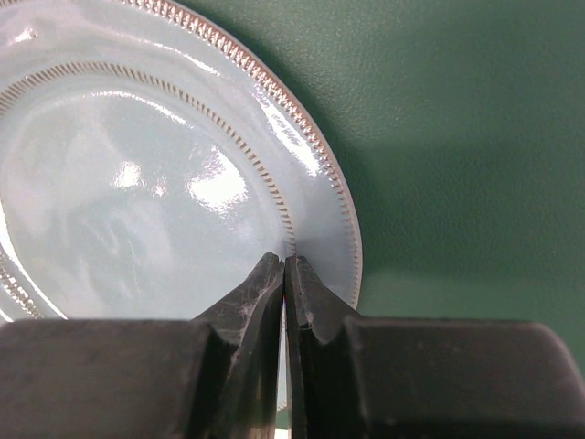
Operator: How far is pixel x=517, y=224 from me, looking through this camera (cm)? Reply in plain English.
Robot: Looking through the camera, pixel x=517, y=224 is about 13.8 cm away.
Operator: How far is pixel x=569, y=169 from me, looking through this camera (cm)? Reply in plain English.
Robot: Looking through the camera, pixel x=569, y=169 is about 12.6 cm away.
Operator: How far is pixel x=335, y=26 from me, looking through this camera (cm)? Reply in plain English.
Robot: Looking through the camera, pixel x=335, y=26 is about 12.2 cm away.
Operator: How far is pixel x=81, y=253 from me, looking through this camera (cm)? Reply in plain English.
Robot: Looking through the camera, pixel x=81, y=253 is about 18.4 cm away.
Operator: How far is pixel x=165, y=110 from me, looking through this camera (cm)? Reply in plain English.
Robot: Looking through the camera, pixel x=165, y=110 is about 14.1 cm away.
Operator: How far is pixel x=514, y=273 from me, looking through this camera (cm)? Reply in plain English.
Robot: Looking through the camera, pixel x=514, y=273 is about 14.6 cm away.
